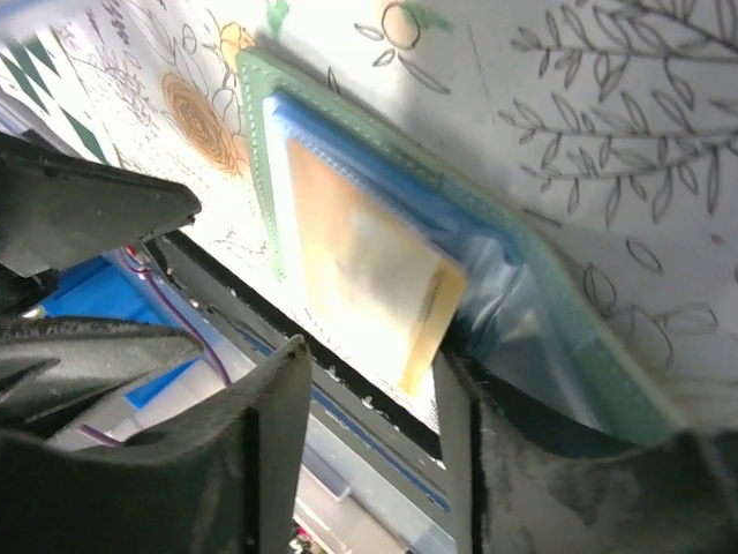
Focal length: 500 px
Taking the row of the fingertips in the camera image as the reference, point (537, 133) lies above it.
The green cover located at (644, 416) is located 7 cm from the end effector's fingertips.
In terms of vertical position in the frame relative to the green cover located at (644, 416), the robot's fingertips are further up.
